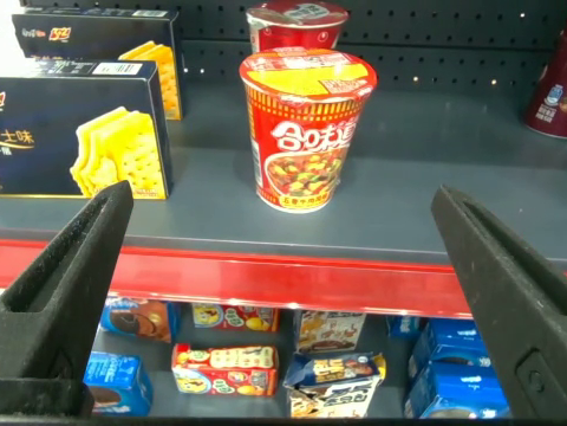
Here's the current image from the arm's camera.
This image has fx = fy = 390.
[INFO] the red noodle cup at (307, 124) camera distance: 24 cm
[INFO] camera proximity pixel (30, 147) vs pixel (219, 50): pixel (30, 147)
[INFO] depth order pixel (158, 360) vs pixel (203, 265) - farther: pixel (158, 360)
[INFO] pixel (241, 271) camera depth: 27 cm
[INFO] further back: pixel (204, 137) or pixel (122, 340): pixel (122, 340)
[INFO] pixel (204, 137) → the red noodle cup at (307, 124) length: 16 cm
